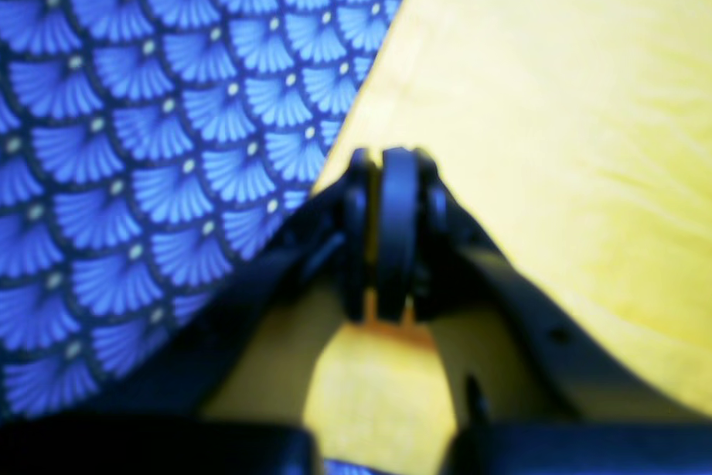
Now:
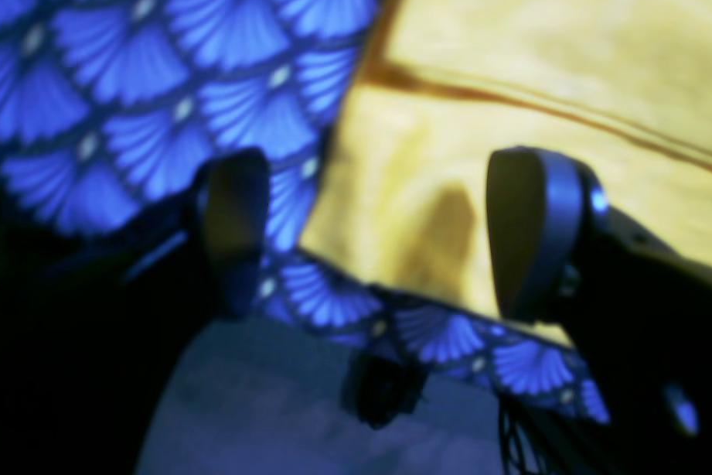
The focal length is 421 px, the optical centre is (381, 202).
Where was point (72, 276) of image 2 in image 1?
on the gripper
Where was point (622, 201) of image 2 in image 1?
out of view
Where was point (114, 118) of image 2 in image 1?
out of view
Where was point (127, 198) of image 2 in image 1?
out of view
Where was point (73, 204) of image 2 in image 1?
out of view
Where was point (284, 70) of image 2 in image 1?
out of view
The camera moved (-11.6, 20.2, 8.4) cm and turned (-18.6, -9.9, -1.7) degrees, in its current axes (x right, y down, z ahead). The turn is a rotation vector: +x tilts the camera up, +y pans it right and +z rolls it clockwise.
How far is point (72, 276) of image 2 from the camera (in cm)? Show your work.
Same point in image 1: it moves with the camera, so can't triangulate
Depth by eye ≈ 6.2 cm
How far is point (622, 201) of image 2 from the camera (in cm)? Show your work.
Same point in image 1: out of view, so can't triangulate
Depth by eye ≈ 13.8 cm
